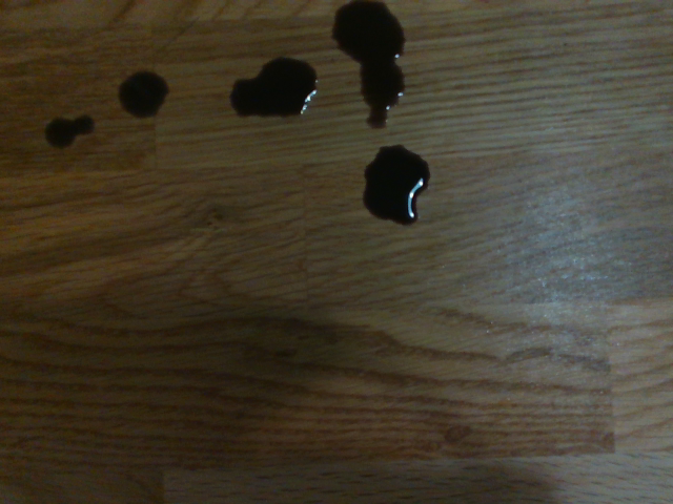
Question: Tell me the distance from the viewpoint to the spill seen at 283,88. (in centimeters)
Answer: About 23.1 centimeters

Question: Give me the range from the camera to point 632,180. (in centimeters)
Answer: About 23.0 centimeters

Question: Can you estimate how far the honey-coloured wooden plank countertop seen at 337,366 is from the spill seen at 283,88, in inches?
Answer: About 4.0 inches

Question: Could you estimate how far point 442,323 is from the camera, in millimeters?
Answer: About 227 millimeters

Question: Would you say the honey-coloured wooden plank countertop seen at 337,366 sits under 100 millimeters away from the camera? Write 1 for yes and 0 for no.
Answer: 0

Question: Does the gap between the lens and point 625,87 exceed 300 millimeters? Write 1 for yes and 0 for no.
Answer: 0

